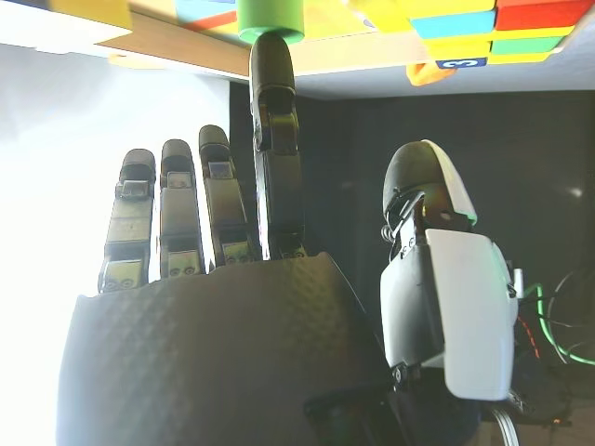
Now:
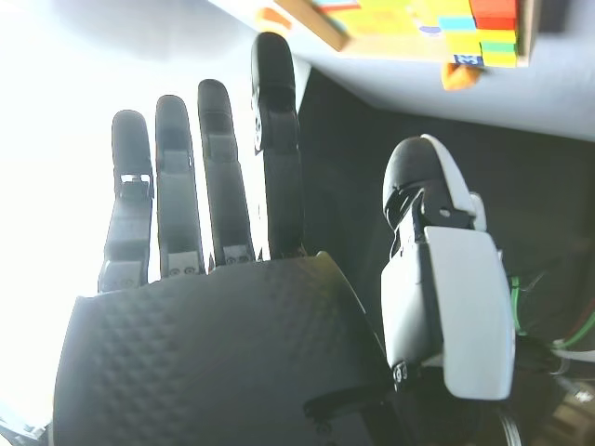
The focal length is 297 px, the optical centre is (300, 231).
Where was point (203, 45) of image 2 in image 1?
[66, 96]
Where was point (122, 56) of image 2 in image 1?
out of view
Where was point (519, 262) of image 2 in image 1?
[535, 236]
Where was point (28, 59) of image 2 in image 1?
out of view
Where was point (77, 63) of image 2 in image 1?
out of view
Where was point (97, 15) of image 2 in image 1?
out of view
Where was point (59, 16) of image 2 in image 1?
out of view
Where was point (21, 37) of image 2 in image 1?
out of view
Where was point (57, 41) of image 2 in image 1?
out of view
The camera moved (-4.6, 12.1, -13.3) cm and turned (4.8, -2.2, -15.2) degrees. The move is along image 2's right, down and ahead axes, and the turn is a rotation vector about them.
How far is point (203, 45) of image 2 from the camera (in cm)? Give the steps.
In image 1: (66, 96)
Lens distortion: too large to triangulate
Estimated depth ≈ 48.3 cm
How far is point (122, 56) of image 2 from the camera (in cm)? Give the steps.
In image 1: out of view, so can't triangulate
Estimated depth ≈ 42.4 cm
